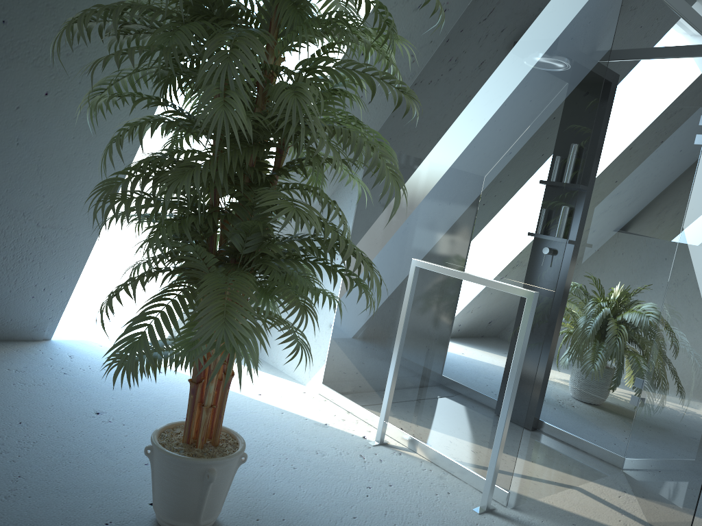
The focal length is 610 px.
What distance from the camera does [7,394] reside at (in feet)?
8.30

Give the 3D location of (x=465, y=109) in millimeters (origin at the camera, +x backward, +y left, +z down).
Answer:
(-2691, -508, -681)

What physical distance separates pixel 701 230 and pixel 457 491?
153 centimetres

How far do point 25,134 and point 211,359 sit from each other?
154 cm

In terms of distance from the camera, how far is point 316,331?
3361mm

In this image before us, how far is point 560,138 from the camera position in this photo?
2.33 metres

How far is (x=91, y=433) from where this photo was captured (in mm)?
2331

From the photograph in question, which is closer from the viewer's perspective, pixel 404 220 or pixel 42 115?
pixel 42 115

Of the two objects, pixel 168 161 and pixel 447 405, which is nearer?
pixel 168 161

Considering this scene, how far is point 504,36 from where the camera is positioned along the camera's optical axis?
8.42ft

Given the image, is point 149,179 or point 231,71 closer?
point 231,71

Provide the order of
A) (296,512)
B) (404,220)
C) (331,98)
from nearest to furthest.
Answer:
(331,98) < (296,512) < (404,220)

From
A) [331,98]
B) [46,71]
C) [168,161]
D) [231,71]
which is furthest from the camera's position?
[46,71]

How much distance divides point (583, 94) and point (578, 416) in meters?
1.77

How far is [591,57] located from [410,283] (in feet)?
3.75

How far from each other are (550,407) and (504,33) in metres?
2.00

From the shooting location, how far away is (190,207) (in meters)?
1.70

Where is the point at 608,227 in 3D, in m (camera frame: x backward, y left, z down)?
(-3.20, -1.35, -0.19)

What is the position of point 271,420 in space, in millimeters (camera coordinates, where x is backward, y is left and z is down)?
(-2794, 367, 726)

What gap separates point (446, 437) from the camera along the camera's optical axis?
2.63m

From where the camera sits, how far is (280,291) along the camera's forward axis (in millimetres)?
1566

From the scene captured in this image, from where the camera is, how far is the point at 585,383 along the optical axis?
10.6ft

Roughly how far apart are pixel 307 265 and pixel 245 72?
0.52m
